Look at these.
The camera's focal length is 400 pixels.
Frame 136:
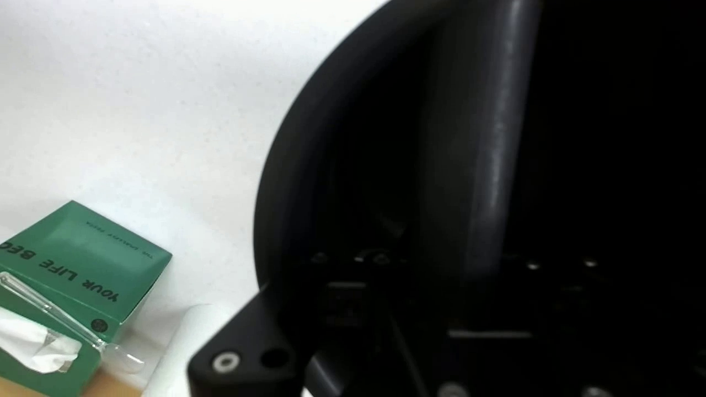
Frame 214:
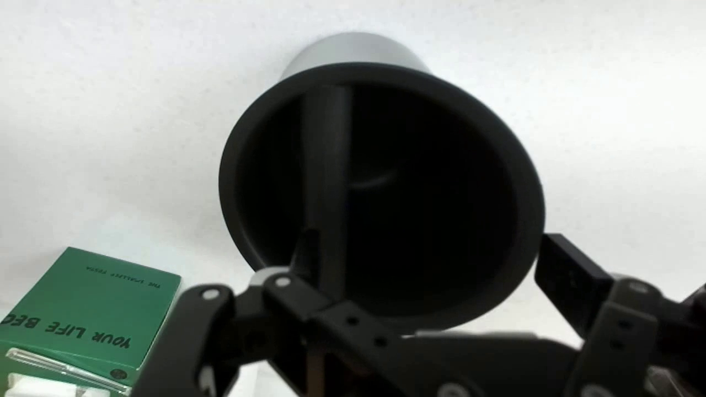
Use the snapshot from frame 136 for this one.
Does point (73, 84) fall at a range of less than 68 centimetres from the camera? yes
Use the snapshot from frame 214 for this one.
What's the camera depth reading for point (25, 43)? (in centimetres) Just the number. 31.3
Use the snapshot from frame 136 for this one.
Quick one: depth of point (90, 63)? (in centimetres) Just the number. 37.1
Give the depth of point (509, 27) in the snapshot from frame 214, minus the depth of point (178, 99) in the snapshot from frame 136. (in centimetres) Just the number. -6.8
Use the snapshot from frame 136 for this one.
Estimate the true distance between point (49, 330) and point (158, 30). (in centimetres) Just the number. 27.1
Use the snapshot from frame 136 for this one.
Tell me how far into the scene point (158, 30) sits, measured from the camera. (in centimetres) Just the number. 36.2
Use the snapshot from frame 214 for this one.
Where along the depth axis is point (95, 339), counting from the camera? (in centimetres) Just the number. 34.8
